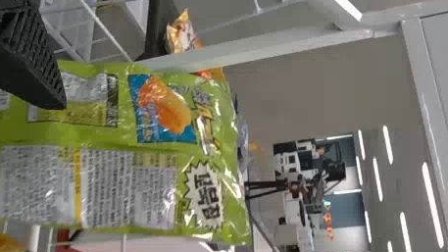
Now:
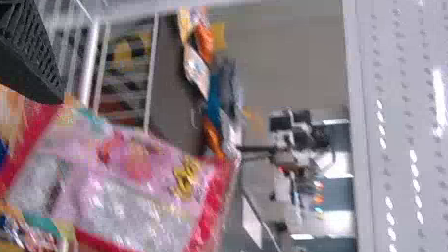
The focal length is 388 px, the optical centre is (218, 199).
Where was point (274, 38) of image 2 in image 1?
[276, 67]
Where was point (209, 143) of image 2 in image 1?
hidden
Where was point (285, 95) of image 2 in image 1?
[291, 124]
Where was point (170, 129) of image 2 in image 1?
hidden
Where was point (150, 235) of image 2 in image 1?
out of view
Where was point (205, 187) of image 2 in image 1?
out of view
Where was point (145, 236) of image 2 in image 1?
out of view
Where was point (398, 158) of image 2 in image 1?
out of view
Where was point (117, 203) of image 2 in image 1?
out of view
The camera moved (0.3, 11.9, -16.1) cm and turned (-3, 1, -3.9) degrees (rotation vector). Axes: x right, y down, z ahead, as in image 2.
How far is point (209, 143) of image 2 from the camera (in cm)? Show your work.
In image 1: hidden, so can't triangulate
Depth ~ 163.9 cm
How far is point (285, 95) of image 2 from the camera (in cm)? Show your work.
In image 1: (291, 124)
Lens distortion: small
Corrected for the turn = (291, 124) rotated by (3, -1, 3.9) degrees = (290, 108)
Disparity in y = 108 - 95 = 13 px
Pixels from centre = 108 - 199 = -91 px
Depth = (focal length * move down - pixels from centre * move ahead) / disparity = (388 * 11.9 - (-91) * (-16.1)) / 13 = (4617.2 - 1465.1) / 13 = 3152.1 / 13 = 242.5 cm
